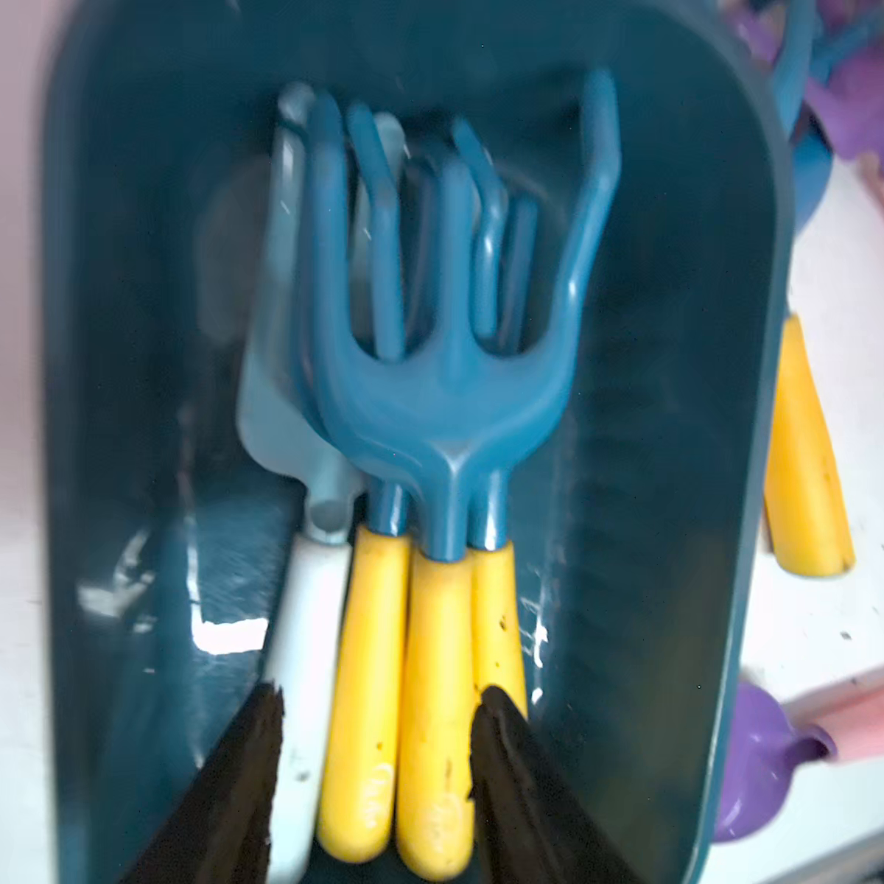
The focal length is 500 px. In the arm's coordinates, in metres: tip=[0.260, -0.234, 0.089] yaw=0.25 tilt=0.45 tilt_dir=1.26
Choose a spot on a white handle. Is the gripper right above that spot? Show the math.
White handle: pixel (303, 613)
Where the gripper would land: (328, 592)
Offset right in the picture ≈ -0.008 m
Offset up in the picture ≈ -0.006 m
Picture right, in the arm's axes = (cos(yaw), sin(yaw)) = (cos(0.25), sin(0.25)) = (0.969, 0.247)
Picture up, in the arm's axes = (-sin(yaw), cos(yaw)) = (-0.247, 0.969)
Move = offset right × picture right + offset up × picture up = -0.008 × (0.969, 0.247) + (-0.006) × (-0.247, 0.969) = (-0.006, -0.008) m
New position = tip + move = (0.260, -0.234) + (-0.006, -0.008) = (0.254, -0.242) m
Distance to move = √((-0.006)² + (-0.008)²) = 0.010 m
Lined up (within 0.02 m)? 0.010 < 0.02, so yes
